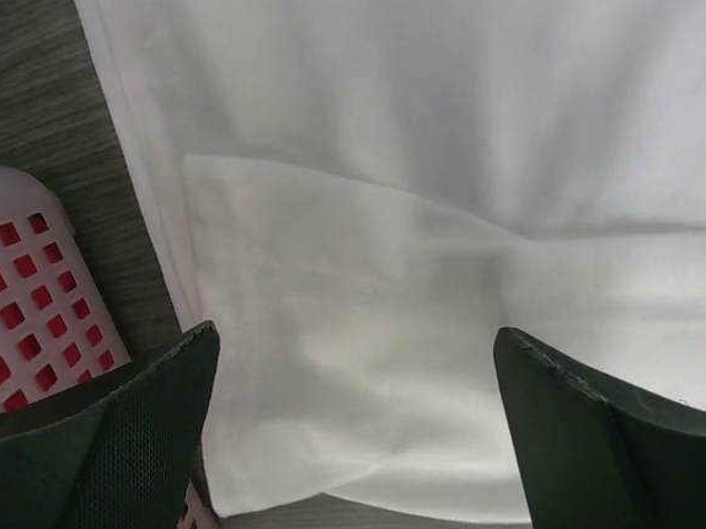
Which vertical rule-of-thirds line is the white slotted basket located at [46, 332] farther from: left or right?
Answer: right
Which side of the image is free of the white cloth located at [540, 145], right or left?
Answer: left
